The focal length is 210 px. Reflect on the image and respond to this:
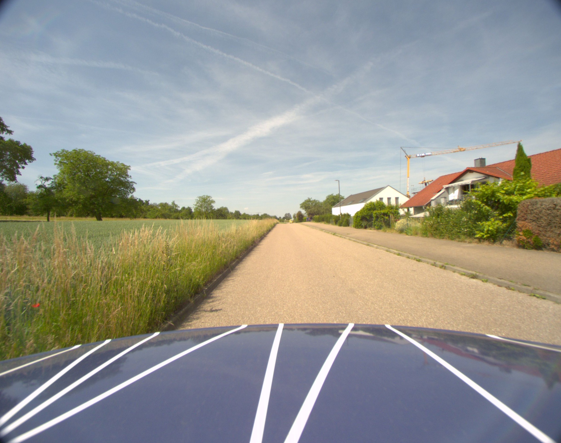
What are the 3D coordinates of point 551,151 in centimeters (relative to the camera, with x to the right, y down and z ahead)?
(2251, -577, 1695)

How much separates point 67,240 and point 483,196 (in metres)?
16.9

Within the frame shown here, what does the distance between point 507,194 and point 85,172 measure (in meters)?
57.2

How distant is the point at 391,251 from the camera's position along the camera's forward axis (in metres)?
8.67

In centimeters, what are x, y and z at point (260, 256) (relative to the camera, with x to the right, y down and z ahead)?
(-91, 158, 949)

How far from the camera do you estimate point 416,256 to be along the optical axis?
24.9 feet

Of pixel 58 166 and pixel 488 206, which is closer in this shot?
pixel 488 206

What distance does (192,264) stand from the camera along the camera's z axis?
481 cm

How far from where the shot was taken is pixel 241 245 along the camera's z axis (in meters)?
8.88

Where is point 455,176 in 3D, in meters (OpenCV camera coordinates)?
(20.32, -5.18, 23.76)

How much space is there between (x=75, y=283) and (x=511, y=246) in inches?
464

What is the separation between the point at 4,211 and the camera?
70686 mm

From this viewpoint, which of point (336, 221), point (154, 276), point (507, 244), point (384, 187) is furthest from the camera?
point (384, 187)

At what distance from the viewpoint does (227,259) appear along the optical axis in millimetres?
6420

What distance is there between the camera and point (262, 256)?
930cm

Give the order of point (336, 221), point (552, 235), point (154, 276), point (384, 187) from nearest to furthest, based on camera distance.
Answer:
1. point (154, 276)
2. point (552, 235)
3. point (336, 221)
4. point (384, 187)

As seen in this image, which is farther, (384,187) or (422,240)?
(384,187)

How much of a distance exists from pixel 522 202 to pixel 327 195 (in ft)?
209

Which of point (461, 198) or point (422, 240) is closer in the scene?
point (422, 240)

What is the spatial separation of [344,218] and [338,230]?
662 centimetres

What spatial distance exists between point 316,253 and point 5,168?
56.7m

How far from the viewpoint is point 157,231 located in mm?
13738

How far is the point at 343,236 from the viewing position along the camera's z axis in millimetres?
15405
